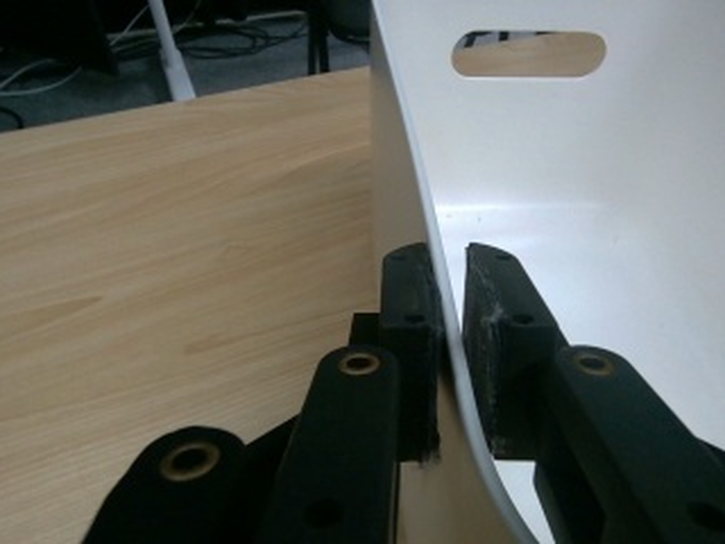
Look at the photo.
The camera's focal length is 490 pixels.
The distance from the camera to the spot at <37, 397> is 23.6 cm.
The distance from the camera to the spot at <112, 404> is 23.3 cm.
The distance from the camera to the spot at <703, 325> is 23.6 cm.
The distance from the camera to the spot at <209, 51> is 188.0 cm.
